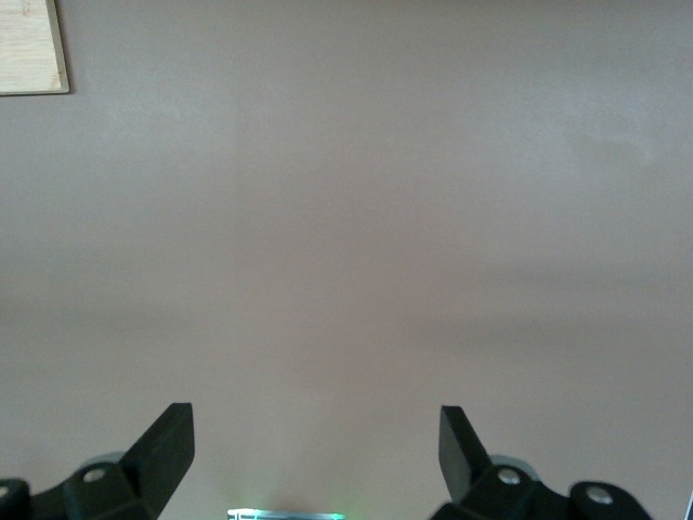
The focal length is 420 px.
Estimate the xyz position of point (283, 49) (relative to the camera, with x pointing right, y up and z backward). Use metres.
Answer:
(-0.086, 0.275, -0.540)

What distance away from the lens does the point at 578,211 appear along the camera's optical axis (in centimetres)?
58.7

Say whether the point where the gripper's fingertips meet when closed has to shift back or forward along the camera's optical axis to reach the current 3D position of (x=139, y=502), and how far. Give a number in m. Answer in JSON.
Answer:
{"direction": "back", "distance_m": 0.076}

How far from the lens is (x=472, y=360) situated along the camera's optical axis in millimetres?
638

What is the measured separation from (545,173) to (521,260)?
125 mm

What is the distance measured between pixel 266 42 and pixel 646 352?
2.327ft

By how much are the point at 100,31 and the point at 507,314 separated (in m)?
0.677

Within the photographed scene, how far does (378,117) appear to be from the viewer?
1.834 feet

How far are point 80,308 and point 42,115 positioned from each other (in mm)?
274

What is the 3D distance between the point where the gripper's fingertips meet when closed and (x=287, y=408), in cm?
53.0

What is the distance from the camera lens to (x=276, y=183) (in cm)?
57.9

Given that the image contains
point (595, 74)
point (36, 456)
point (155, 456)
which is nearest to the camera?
point (155, 456)

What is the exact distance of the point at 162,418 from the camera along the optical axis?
0.136 metres

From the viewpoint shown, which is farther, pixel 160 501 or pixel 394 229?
pixel 394 229

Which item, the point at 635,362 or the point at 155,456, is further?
the point at 635,362

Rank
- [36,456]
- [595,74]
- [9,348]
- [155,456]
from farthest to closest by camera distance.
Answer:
[36,456], [9,348], [595,74], [155,456]

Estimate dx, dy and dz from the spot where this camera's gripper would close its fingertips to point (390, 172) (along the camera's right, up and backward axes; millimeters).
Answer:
(67, 182, -412)

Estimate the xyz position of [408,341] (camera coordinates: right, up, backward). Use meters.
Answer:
(0.090, -0.121, -0.631)

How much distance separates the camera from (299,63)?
0.544m

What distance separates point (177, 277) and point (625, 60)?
67.9 cm

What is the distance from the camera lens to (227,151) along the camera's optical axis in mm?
569

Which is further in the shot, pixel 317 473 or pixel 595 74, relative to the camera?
pixel 317 473

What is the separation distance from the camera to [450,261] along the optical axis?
603mm

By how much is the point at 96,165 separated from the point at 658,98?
0.765 m

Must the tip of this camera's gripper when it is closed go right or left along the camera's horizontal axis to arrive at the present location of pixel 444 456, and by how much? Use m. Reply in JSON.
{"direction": "right", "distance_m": 0.042}

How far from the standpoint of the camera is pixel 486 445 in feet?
2.203

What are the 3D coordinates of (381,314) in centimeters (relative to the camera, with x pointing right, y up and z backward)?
(4.8, -7.9, -62.2)
